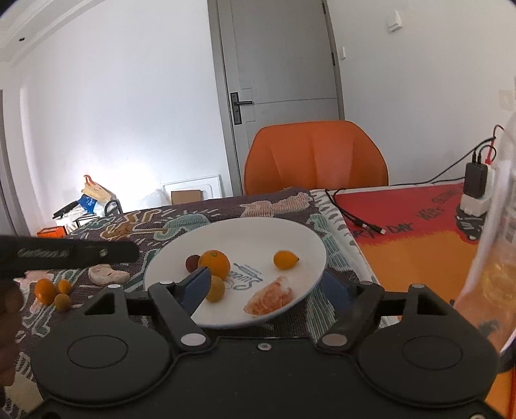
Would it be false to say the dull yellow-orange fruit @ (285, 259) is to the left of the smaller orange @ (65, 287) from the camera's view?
Yes
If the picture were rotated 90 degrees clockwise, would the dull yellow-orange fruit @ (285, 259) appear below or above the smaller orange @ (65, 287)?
Below
